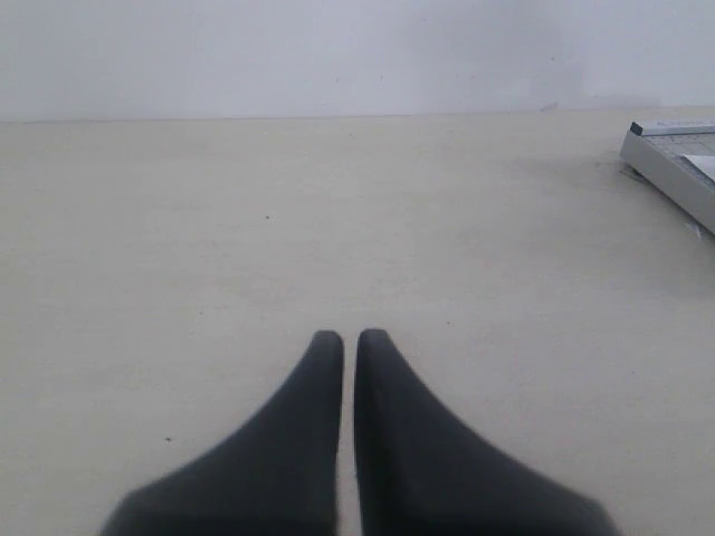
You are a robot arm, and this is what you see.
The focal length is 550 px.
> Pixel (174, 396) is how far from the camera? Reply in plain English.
Pixel (174, 396) sits 31.2cm from the camera.
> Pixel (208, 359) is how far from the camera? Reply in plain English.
Pixel (208, 359) sits 33.6cm from the camera.
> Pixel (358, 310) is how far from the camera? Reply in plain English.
Pixel (358, 310) sits 37.4cm from the camera.
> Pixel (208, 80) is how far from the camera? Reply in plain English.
Pixel (208, 80) sits 63.2cm from the camera.
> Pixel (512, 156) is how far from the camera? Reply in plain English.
Pixel (512, 156) sits 58.8cm from the camera.
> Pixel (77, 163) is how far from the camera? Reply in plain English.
Pixel (77, 163) sits 55.6cm from the camera.
